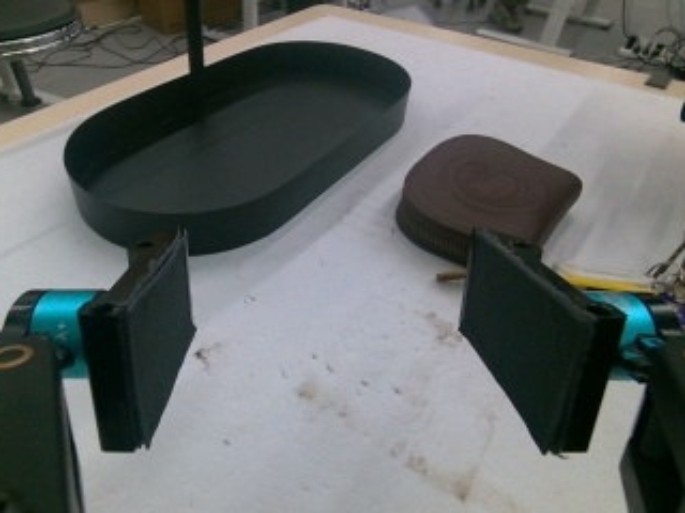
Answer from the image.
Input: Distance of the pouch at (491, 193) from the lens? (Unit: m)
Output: 0.265 m
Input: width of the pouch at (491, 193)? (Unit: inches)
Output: 3.3 in
